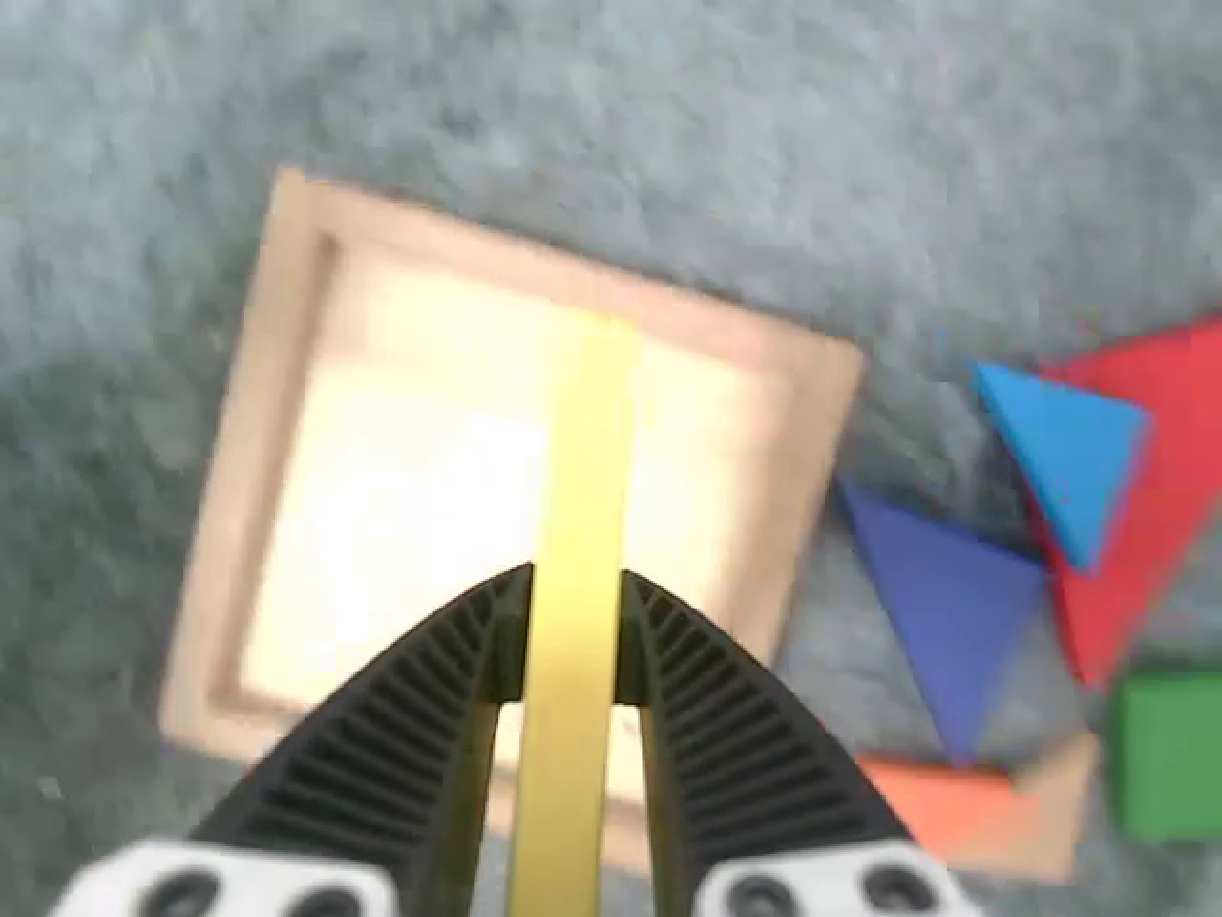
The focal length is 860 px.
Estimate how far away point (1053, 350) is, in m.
0.184
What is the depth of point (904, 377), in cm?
18.4
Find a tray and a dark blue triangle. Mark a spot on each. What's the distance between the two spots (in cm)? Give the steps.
Tray: pixel (258, 411), depth ≈ 17.8 cm
Dark blue triangle: pixel (946, 591), depth ≈ 18.3 cm
Difference in the image plane ≈ 14.8 cm
Depth difference = 18.3 − 17.8 = 0.5 cm
Total distance = √(difference in the image plane² + depth difference²) = √(14.8² + 0.5²) = 14.8 cm
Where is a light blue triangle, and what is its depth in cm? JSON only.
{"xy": [1066, 455], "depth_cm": 17.2}
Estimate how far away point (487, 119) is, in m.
0.179
